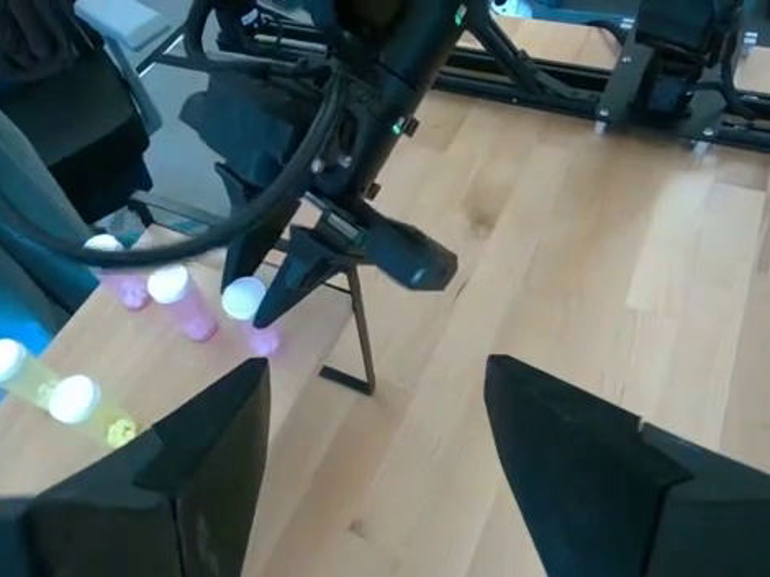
**In gripper-forward terms, how far away is the white cap near (77, 392) from the tips (meters)?**
0.164

**Relative to the gripper, how far over to the left or right is the white cap near (77, 392) (meters)?**
left by 0.157

**Is the bottle near (176, 292) inside 0.47 m of the manipulator's finger tips? Return a boolean.**
True

